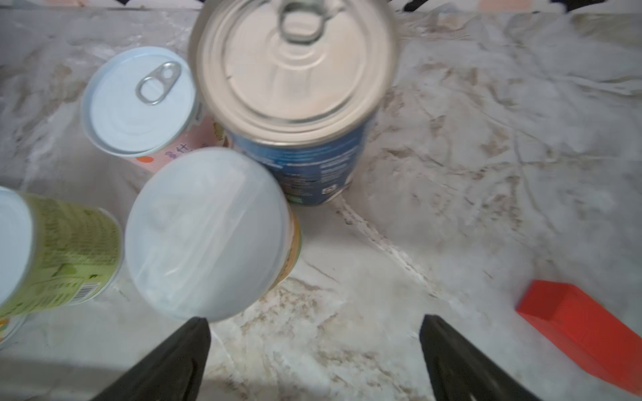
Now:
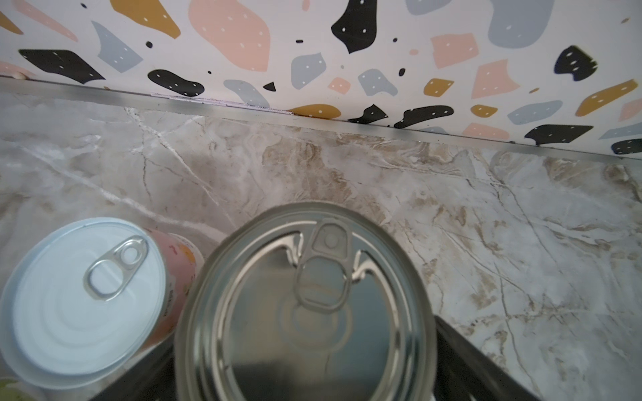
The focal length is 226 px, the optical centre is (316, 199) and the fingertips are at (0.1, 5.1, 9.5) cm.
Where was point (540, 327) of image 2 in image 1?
[557, 172]
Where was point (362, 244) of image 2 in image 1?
out of view
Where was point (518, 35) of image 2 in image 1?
out of view
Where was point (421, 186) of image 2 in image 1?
[429, 52]
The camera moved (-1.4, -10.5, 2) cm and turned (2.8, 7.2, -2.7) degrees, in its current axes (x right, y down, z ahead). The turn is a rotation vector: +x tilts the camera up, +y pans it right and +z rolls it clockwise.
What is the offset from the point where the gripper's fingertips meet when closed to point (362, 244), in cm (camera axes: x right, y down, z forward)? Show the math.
In image 1: out of view, so can't triangulate
Estimated depth ≈ 8.3 cm
Right of the camera = (x - centre x) · depth / focal length = (362 - 316) · 8.3 / 226 = 1.7 cm
Down from the camera = (y - centre y) · depth / focal length = (244 - 199) · 8.3 / 226 = 1.7 cm
From the fingertips = (right, down, depth) - fingertips = (1.7, 1.7, 8.3) - (0.1, 5.1, 9.5) = (1.6, -3.4, -1.2) cm
Between the fingers? no
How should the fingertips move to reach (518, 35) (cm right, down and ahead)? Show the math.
In image 1: out of view, so can't triangulate
Estimated depth ≈ 15.6 cm
Right of the camera ≈ 14.0 cm
Down from the camera ≈ -10.6 cm
From the fingertips = (right, down, depth) - fingertips = (14.0, -10.6, 15.6) - (0.1, 5.1, 9.5) = (13.9, -15.7, 6.1) cm
Between the fingers? no
